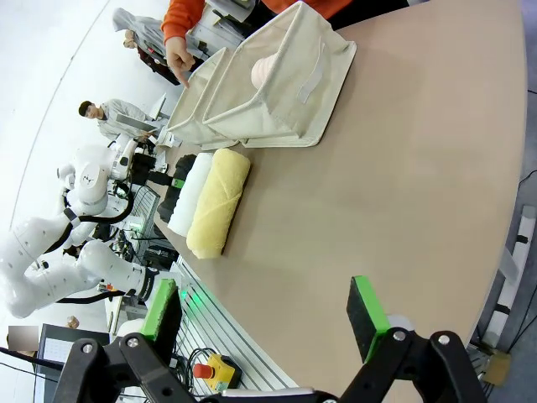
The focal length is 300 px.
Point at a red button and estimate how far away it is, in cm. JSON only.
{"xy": [202, 371], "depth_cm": 62.9}
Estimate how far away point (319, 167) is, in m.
0.46
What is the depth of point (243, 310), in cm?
48.8
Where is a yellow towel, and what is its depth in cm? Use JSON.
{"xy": [222, 189], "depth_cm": 59.0}
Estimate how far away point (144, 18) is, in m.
2.06
